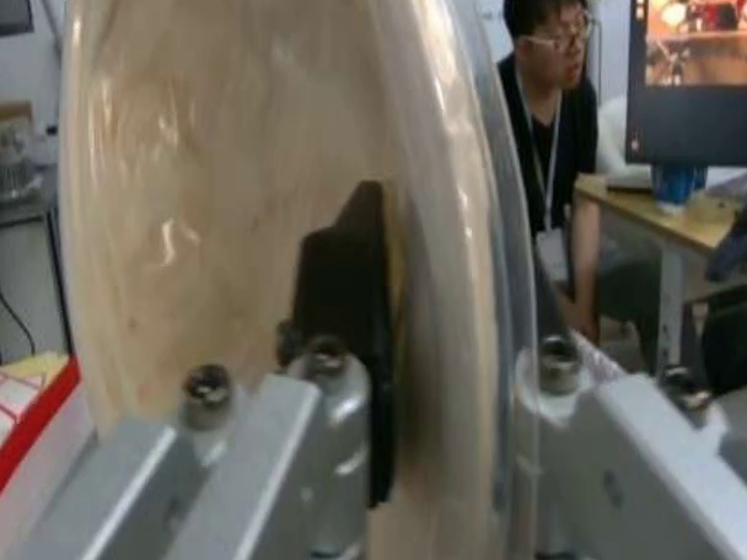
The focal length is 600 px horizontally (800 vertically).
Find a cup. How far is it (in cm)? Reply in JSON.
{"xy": [675, 183], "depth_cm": 127.7}
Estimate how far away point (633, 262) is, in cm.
131.2
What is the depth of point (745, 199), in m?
1.259
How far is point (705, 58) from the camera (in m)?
1.137
